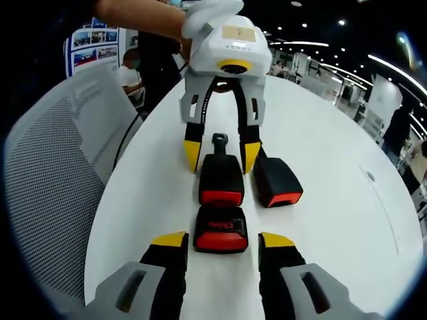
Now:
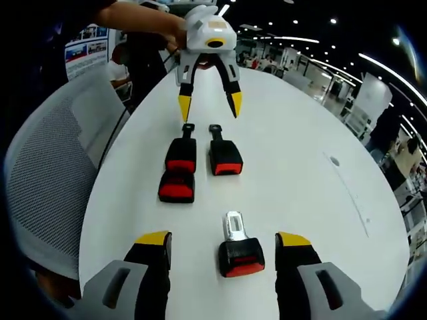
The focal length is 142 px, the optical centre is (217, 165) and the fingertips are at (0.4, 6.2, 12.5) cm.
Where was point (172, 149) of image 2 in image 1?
[207, 171]
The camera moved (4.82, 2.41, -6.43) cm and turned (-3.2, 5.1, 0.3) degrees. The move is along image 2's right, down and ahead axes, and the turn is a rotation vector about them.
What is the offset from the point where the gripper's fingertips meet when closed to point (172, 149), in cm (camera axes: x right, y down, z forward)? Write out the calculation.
Match in image 1: (207, 171)
Lens distortion: too large to triangulate
Estimated depth ≈ 22.8 cm
Right of the camera ≈ -7.6 cm
Down from the camera ≈ -2.7 cm
Offset = (right, down, depth) - fingertips = (-7.6, -2.7, 22.8) - (0.4, 6.2, 12.5) = (-8.0, -8.9, 10.3) cm
Is that point where the fingertips would close? no
